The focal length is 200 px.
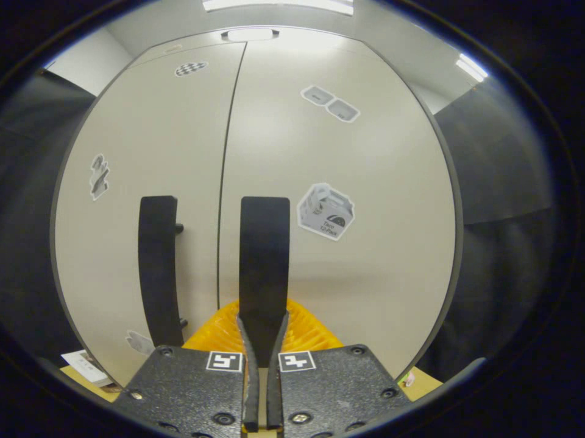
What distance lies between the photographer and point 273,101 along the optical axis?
6.52 inches

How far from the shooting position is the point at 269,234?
0.354ft

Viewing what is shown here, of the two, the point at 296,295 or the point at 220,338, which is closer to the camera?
the point at 220,338

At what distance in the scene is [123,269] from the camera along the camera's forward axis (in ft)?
0.425

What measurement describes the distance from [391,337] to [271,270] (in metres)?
0.174

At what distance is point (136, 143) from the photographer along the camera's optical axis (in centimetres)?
14.3

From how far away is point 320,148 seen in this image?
0.163 m

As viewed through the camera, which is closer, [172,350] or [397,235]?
[172,350]

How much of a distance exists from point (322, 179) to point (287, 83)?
14.2cm

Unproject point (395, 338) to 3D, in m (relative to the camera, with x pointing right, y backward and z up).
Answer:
(0.122, -0.154, -0.145)

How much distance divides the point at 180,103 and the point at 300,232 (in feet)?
0.670

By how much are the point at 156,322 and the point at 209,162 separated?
0.160 meters

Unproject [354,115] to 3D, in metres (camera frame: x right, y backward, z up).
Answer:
(0.070, -0.173, 0.123)

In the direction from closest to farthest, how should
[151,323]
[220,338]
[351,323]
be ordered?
[220,338], [151,323], [351,323]

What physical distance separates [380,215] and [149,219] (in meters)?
0.184

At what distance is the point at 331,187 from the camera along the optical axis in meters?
0.159

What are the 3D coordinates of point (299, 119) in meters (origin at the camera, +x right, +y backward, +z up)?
(0.010, -0.165, 0.107)

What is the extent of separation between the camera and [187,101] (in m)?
0.156

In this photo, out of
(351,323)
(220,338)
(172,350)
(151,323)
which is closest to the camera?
(172,350)

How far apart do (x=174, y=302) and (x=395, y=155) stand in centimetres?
24.6

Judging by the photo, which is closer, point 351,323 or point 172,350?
point 172,350

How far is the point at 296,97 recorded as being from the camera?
6.66 inches

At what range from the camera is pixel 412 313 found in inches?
6.22
